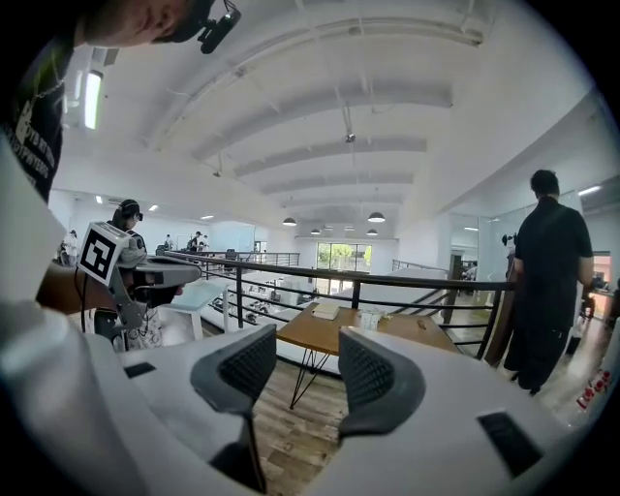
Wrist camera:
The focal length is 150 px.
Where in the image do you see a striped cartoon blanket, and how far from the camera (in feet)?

no striped cartoon blanket in this image

Tell me how far into the scene the dark railing located at column 404, row 282 sits, measured from the camera. Answer in feet. Number only.

3.4

How far is the point at column 192, row 290 from me, looking through this camera in feet? Number only.

3.9

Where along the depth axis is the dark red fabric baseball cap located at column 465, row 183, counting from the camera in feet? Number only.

can't see any dark red fabric baseball cap

